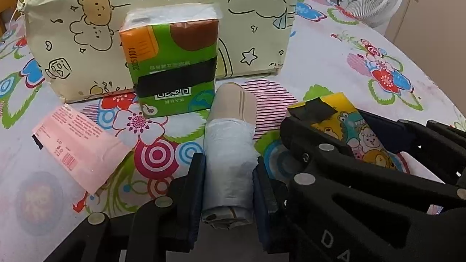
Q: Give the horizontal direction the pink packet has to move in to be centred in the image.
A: right
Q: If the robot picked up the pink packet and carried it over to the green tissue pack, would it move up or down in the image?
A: up
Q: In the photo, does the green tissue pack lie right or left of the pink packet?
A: right
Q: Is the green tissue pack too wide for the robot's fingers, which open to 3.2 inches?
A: no
